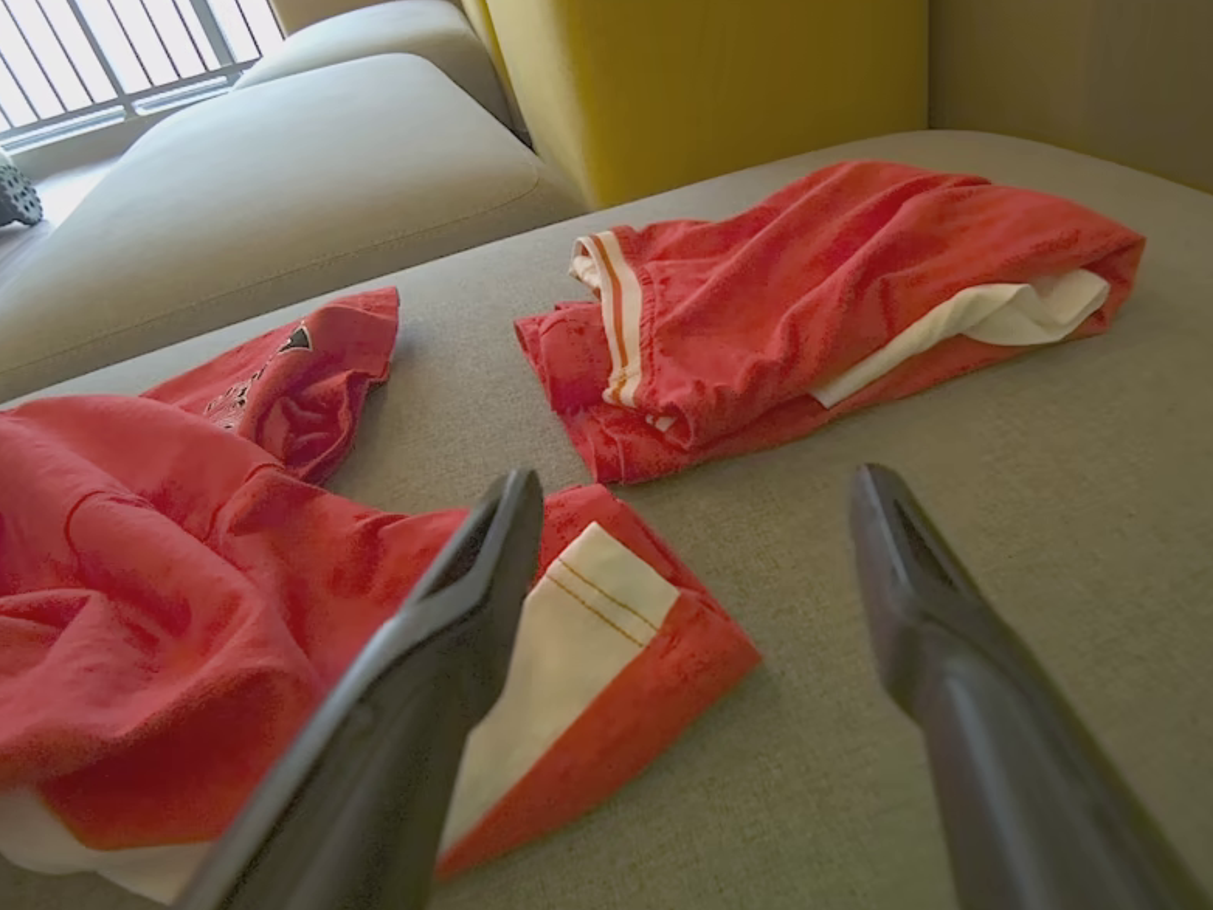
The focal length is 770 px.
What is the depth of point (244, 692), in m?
0.168
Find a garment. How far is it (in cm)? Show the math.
Location: (787, 313)
Edge pixels: (540, 380), (1106, 219)
Span in pixels = sqrt((1106 - 540)^2 + (380 - 219)^2) = 588 px
True span: about 21.3 cm
Depth = focal length * true span / span in pixels = 770 * 21.3 / 588 = 27.9 cm
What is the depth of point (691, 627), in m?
0.175
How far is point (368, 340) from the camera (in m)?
0.323
